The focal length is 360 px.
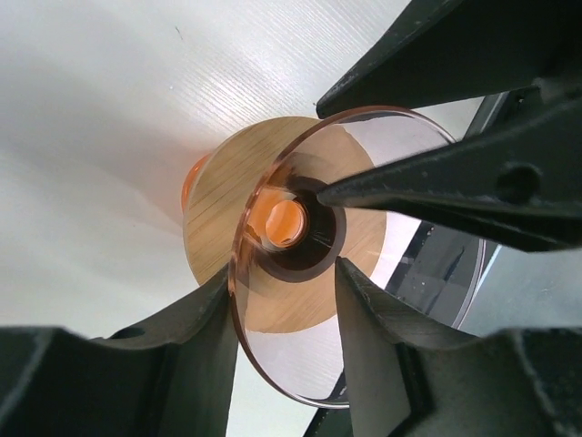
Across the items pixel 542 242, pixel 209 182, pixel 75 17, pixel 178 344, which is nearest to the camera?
pixel 178 344

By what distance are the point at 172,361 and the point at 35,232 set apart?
265 millimetres

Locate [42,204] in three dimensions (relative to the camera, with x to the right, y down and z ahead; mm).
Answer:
(-188, -13, 262)

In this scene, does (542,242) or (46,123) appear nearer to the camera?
(542,242)

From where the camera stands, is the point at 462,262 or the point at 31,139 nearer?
the point at 31,139

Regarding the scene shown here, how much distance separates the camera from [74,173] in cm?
26.7

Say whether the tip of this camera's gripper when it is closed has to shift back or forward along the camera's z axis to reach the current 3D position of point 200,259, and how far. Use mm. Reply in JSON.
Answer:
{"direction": "forward", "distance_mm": 24}

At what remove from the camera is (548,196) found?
0.07 metres

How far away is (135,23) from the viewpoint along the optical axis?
26.6 cm

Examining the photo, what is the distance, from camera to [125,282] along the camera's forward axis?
0.968 feet

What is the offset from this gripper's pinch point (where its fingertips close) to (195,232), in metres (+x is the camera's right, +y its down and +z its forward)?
(-0.046, -0.012, 0.022)

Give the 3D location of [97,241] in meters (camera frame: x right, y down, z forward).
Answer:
(-0.157, 0.016, 0.281)

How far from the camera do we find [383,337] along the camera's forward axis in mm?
75

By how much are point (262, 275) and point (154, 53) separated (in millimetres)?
202

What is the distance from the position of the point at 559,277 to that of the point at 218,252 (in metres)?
0.58

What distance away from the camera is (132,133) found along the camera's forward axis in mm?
278

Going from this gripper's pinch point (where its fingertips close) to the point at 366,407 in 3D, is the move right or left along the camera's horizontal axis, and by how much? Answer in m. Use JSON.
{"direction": "right", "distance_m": 0.021}

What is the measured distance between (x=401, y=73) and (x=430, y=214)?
0.05 m

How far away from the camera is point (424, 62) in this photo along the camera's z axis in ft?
0.35

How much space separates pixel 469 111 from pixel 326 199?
363 mm

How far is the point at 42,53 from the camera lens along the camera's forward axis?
246mm

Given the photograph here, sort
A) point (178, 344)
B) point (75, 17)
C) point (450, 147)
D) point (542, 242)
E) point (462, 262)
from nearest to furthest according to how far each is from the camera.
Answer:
point (178, 344)
point (450, 147)
point (542, 242)
point (75, 17)
point (462, 262)

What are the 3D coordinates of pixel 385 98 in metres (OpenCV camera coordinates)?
(0.032, -0.044, 0.126)

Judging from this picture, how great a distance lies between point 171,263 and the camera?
0.31 m

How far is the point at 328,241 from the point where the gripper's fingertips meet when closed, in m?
0.07

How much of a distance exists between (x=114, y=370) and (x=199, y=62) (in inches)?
11.35
